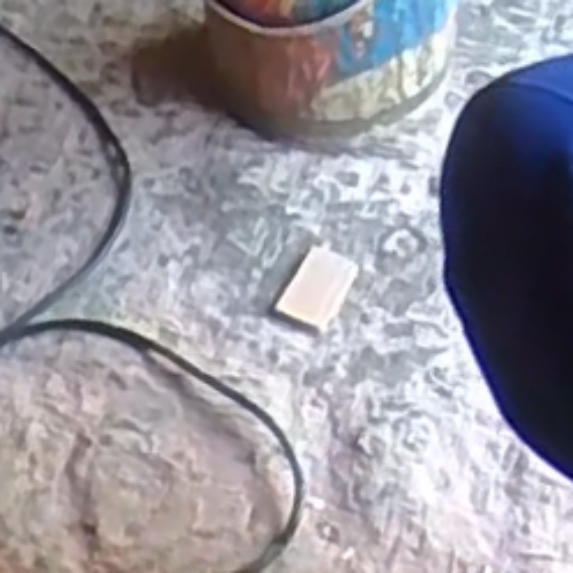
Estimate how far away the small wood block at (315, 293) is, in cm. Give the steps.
Edge pixels: (338, 252), (297, 323)
Real span ≈ 5.3 cm
Apparent span = √((338 − 297)² + (323 − 252)²) = 82 px
Focal length ≈ 1340 px
Depth = focal length × real span ÷ apparent span = 1340 × 5.3 ÷ 82 = 86.6 cm
